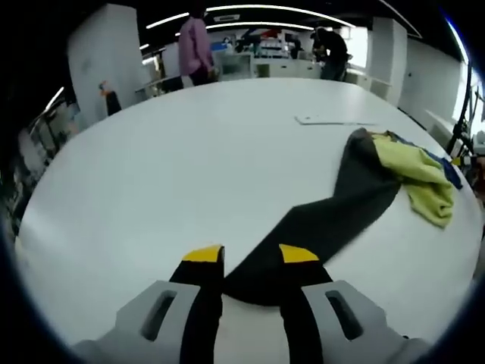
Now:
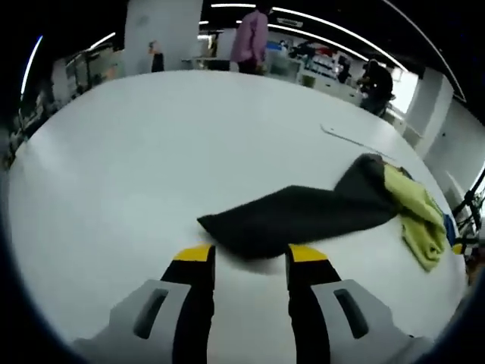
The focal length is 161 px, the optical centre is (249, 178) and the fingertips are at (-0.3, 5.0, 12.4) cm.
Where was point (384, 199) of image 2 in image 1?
[384, 178]
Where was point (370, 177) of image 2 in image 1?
[363, 158]
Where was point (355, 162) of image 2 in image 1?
[345, 150]
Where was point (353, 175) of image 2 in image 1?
[347, 164]
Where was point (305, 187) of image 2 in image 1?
[306, 205]
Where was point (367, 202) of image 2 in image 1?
[371, 189]
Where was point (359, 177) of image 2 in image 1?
[353, 163]
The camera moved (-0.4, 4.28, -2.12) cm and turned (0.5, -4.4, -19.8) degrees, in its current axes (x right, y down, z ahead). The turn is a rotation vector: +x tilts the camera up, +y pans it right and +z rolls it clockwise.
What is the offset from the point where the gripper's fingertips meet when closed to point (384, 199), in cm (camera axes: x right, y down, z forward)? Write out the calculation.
In image 1: (384, 178)
Lens distortion: too large to triangulate
Depth ≈ 20.7 cm
Right of the camera ≈ 23.7 cm
Down from the camera ≈ 3.8 cm
From the fingertips = (right, down, depth) - fingertips = (23.7, 3.8, 20.7) - (-0.3, 5.0, 12.4) = (24.0, -1.2, 8.3) cm
Between the fingers? no
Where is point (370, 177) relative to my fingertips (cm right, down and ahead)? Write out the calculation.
In image 1: (363, 158)
Lens distortion: too large to triangulate
Depth ≈ 23.8 cm
Right of the camera ≈ 22.4 cm
Down from the camera ≈ -0.2 cm
From the fingertips = (right, down, depth) - fingertips = (22.4, -0.2, 23.8) - (-0.3, 5.0, 12.4) = (22.7, -5.2, 11.4) cm
Between the fingers? no
